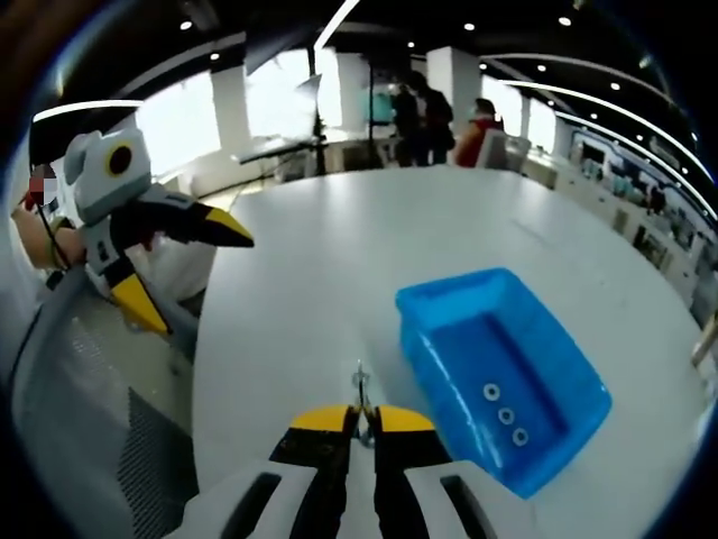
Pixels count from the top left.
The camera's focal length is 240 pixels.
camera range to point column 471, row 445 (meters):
0.10
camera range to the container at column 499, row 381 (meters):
0.17
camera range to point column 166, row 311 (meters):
0.19
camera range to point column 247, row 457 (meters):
0.13
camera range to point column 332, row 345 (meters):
0.21
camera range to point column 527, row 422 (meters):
0.14
